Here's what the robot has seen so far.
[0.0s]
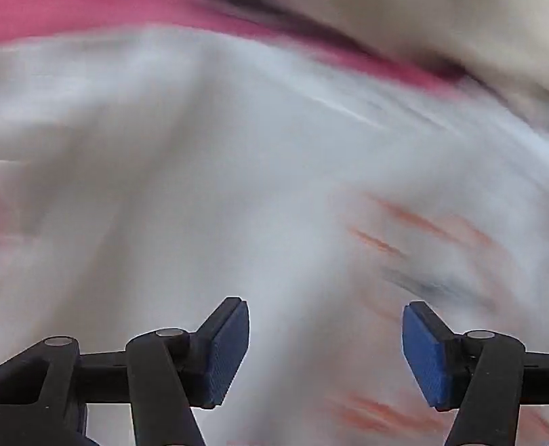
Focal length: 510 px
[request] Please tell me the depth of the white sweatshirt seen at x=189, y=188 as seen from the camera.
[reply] 0.256 m
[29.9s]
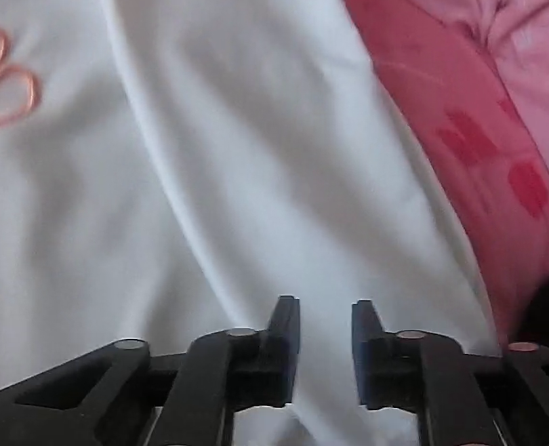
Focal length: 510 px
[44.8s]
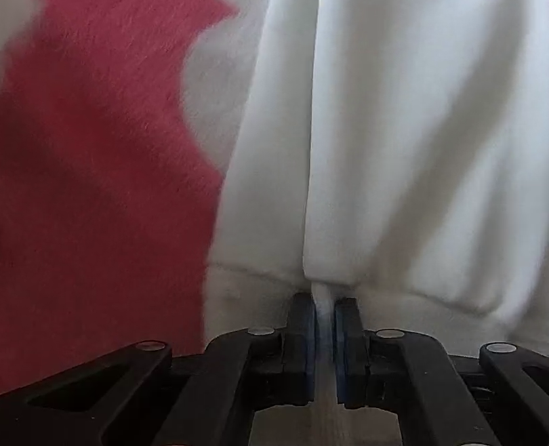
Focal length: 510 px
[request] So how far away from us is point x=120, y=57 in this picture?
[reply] 0.150 m
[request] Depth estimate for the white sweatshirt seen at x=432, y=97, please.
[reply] 0.190 m
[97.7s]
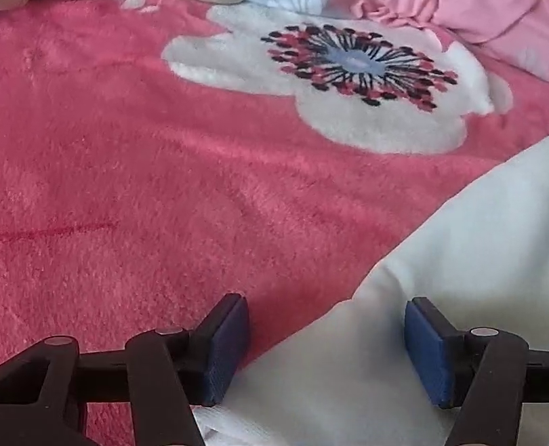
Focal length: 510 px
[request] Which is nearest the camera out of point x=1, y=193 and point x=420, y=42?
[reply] point x=1, y=193
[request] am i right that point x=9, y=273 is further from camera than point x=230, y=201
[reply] no
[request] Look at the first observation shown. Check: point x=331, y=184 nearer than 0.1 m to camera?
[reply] no
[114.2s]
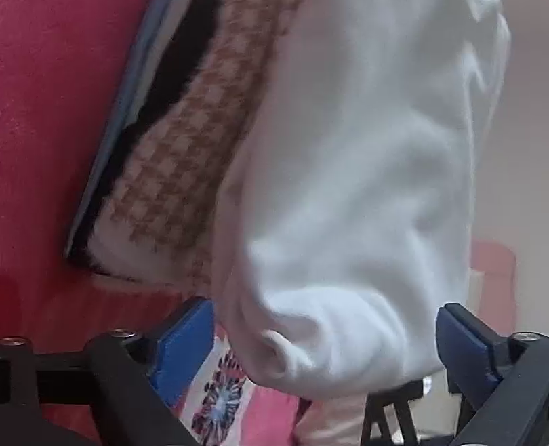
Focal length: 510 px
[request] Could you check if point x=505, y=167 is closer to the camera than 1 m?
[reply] no
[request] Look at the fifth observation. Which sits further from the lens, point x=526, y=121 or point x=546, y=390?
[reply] point x=526, y=121
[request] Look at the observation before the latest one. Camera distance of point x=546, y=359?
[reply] 0.089 m
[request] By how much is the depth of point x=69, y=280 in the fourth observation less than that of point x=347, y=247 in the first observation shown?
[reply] 0.090 m
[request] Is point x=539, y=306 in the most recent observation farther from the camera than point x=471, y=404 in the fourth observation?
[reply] yes
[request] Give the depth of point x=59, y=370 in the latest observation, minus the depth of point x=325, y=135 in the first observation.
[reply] -0.207 m
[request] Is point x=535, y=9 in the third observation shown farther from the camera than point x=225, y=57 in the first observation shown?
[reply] no
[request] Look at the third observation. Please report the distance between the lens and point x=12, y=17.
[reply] 0.133 m
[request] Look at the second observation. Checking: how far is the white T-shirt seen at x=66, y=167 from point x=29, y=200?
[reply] 0.023 m
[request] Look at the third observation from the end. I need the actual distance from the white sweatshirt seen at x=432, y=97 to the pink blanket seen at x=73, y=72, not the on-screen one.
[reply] 0.134 m
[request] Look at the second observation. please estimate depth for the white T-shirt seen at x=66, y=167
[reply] 0.206 m
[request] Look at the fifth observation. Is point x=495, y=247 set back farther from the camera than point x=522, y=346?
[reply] yes
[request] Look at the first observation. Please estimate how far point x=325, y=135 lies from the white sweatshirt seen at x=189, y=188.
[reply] 0.091 m
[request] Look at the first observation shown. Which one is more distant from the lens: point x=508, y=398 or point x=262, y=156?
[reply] point x=262, y=156
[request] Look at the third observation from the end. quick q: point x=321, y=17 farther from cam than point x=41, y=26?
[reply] yes
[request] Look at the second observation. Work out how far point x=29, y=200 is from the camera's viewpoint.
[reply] 0.192 m
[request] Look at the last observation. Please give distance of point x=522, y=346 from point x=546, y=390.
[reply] 0.019 m
